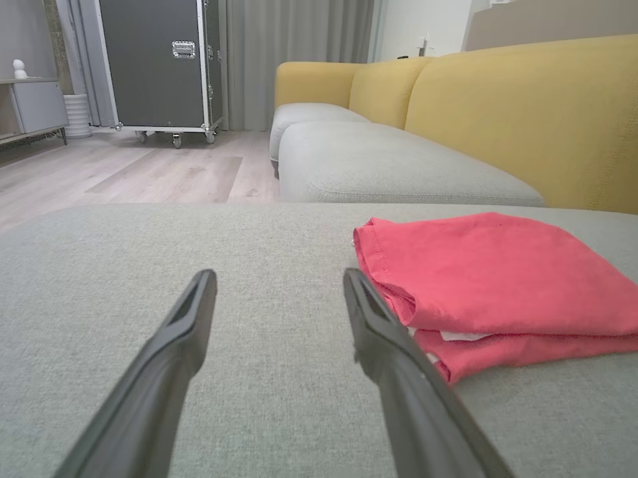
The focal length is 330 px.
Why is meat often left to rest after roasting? Resting helps the meat keep its juices when it is cut.
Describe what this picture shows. A gripper's two dark fingers reach over a grey cushioned surface with a folded piece of red fabric on it, in a room with a yellow and grey sofa, a wheeled case and curtains.
Estimate, in the real 3D scene, the distance from the black wheeled flight case at x=158, y=62 to the grey curtain at x=297, y=33. Approximately 158.2 cm
What's the length of the vector from the spot at x=351, y=254 to the spot at x=464, y=269? Approximately 9.9 cm
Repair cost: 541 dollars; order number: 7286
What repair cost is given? 541 dollars
Can you tell how far the black wheeled flight case at x=158, y=62 is from the camera? Approximately 221.0 cm
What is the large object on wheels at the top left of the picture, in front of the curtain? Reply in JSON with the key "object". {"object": "flight case"}
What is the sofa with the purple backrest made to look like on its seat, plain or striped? Plain, but the backrest is yellow.
